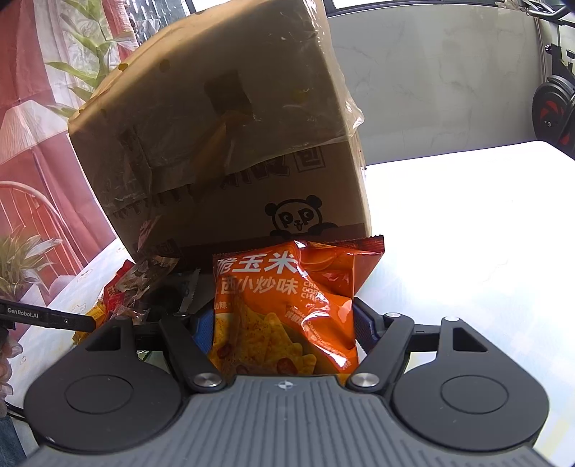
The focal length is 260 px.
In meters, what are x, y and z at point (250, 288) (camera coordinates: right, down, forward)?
(-0.015, 0.022, 0.115)

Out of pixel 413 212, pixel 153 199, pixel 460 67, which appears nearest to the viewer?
pixel 153 199

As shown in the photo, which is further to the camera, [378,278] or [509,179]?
[509,179]

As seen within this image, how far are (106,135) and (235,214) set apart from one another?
6.13 inches

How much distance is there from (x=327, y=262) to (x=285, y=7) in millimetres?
156

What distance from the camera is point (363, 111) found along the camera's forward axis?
1276 millimetres

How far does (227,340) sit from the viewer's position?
4.23 inches

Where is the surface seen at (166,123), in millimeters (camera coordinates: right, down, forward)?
(-95, -92, 187)

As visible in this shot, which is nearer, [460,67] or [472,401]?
[472,401]

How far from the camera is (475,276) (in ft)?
0.52

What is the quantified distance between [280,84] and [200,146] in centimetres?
7.8

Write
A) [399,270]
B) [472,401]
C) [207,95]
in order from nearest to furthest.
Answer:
[472,401] → [207,95] → [399,270]

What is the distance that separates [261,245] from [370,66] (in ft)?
4.37

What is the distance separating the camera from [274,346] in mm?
100

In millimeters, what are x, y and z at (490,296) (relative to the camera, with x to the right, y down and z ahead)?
(138, 39, 138)

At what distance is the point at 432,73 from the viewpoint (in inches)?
42.12

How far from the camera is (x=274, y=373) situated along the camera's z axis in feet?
0.32

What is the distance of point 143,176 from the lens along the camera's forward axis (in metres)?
0.22

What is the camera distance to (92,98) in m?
0.19

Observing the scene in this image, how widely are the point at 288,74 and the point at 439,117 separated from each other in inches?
57.38

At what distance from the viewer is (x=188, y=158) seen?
0.20 meters

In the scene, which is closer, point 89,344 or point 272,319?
point 89,344
